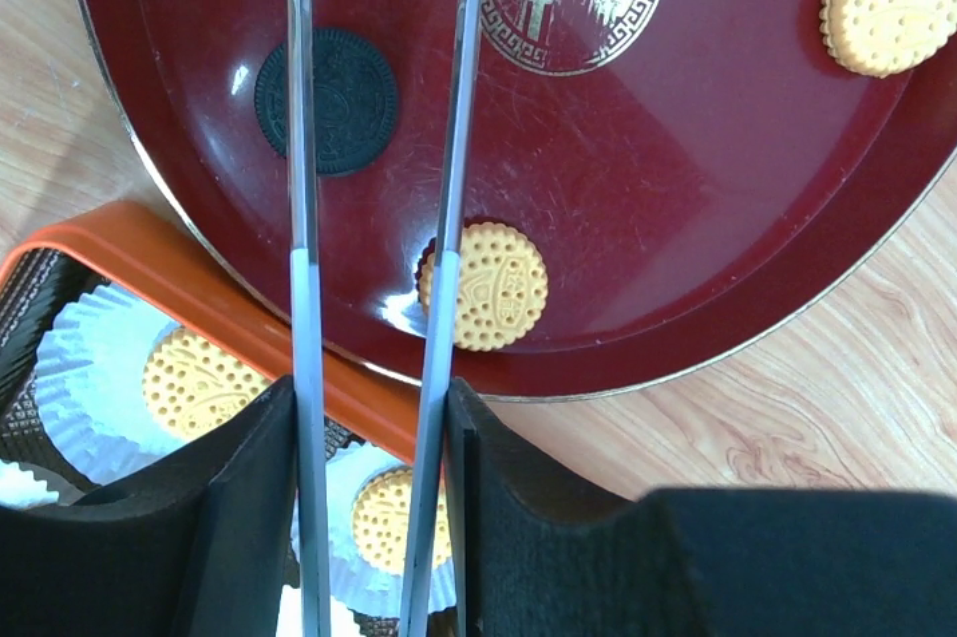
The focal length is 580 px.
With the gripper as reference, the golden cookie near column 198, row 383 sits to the left.
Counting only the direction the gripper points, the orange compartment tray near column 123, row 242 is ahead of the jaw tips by 43 mm.
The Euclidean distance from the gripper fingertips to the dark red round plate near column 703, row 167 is 160 mm.
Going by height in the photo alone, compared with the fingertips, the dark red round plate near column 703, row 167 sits higher.
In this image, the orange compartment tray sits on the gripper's left.
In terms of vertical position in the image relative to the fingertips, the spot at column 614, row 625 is further down.
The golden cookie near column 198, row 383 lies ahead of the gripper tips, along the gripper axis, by 36 mm.
